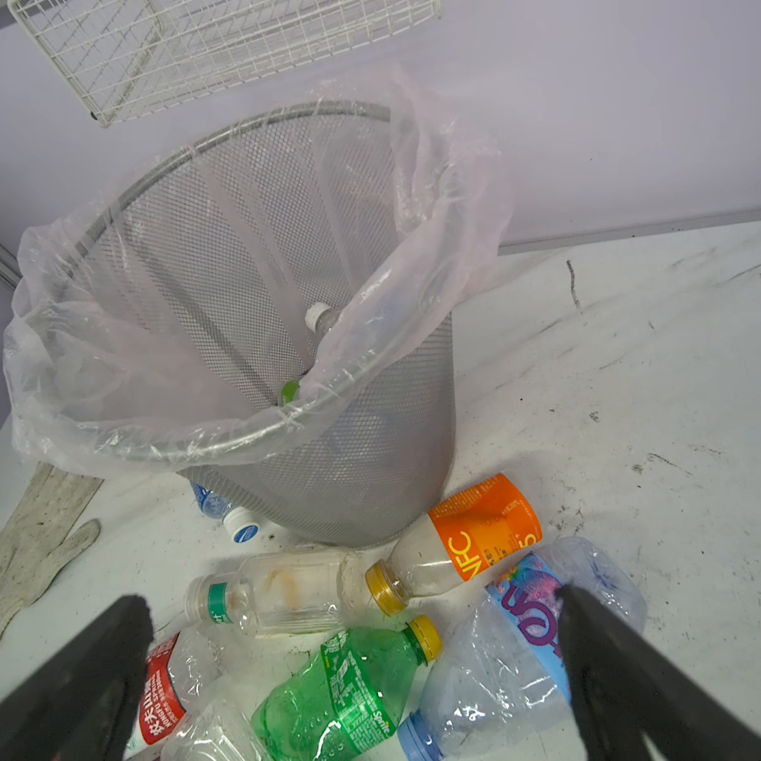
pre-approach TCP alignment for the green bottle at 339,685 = left by 0.3 centimeters, then down by 25.5 centimeters
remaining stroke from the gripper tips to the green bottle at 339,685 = 12.4 centimeters
